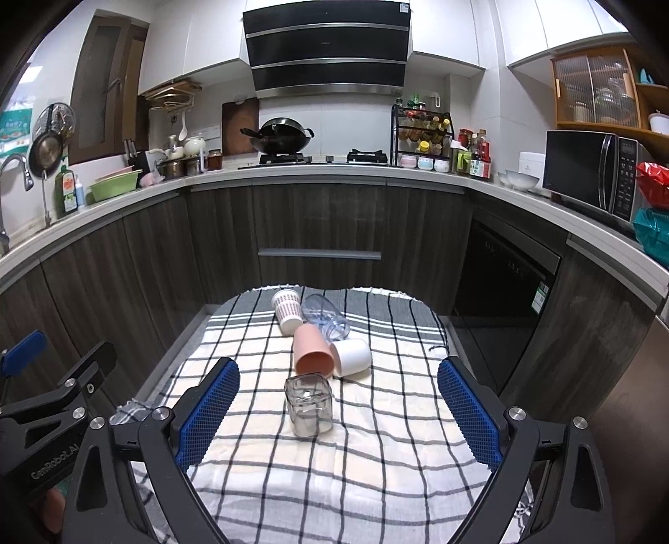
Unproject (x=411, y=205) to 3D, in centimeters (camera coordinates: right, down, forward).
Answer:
(32.5, -36.5, 107.2)

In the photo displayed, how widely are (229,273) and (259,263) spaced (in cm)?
19.5

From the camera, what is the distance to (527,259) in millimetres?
627

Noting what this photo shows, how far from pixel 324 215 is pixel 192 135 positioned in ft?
4.183

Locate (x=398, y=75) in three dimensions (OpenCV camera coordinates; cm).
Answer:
(34.9, -123.0, 108.6)

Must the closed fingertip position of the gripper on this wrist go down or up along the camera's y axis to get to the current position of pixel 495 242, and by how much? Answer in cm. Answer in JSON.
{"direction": "up", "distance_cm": 20.8}

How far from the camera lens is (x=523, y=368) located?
61.3cm

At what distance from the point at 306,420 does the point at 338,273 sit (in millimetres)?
952

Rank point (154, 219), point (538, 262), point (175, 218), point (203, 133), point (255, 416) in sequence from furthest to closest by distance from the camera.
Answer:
point (203, 133) > point (175, 218) > point (154, 219) > point (538, 262) > point (255, 416)

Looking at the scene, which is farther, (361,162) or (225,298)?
(225,298)

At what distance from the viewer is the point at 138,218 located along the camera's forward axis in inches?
30.77

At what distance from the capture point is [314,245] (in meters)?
1.197

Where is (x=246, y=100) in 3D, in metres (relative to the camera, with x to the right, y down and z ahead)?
(-0.606, -1.236, 1.296)

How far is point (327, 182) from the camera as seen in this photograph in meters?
1.050

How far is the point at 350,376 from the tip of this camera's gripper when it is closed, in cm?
38.0

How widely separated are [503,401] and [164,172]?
222.4cm

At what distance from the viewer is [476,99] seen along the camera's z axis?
104.5 centimetres

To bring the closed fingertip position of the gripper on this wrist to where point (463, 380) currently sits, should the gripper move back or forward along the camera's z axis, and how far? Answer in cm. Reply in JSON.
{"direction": "back", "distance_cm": 3.8}

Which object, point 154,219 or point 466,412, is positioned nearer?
point 466,412

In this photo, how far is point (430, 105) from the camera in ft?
3.937

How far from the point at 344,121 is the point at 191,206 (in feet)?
3.421

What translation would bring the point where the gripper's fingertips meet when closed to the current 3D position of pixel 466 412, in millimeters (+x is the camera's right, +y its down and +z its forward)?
(48, 11, -47)

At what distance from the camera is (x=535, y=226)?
1.889ft

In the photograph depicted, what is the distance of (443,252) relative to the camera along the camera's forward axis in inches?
45.69

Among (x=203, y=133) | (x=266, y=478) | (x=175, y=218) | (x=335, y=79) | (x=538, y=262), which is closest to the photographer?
(x=266, y=478)

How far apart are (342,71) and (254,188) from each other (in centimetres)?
89.4

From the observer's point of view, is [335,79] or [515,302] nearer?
[515,302]
